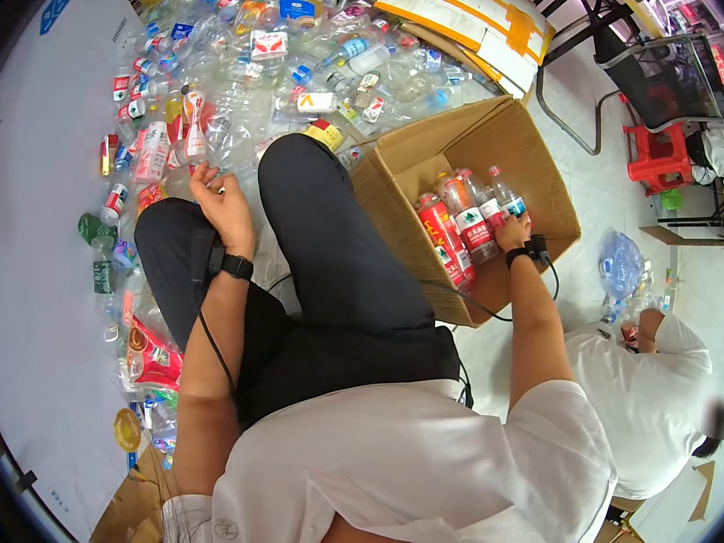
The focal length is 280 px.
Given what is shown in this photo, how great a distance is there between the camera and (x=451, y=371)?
0.376 m

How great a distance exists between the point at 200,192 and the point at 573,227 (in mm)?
730

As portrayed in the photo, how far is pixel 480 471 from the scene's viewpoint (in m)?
0.144

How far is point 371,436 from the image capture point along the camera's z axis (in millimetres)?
183

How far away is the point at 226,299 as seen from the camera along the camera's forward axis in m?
0.314

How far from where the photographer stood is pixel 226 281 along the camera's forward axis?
317 millimetres

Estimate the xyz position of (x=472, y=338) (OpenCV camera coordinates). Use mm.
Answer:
(391, 243, 922)

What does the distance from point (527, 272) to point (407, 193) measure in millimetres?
483

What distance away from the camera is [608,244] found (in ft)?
3.364

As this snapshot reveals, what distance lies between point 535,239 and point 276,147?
489 mm

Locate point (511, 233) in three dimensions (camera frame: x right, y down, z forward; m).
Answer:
(0.311, -0.078, 0.517)

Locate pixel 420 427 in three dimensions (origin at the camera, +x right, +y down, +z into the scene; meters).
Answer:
(0.043, 0.119, 0.185)

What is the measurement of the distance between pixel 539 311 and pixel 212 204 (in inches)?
18.64

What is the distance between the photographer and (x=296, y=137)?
1.217ft

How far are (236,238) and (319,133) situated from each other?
0.496 m

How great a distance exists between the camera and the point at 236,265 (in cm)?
32.6

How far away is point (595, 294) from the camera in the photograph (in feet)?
3.432

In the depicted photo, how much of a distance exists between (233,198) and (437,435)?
0.339 meters
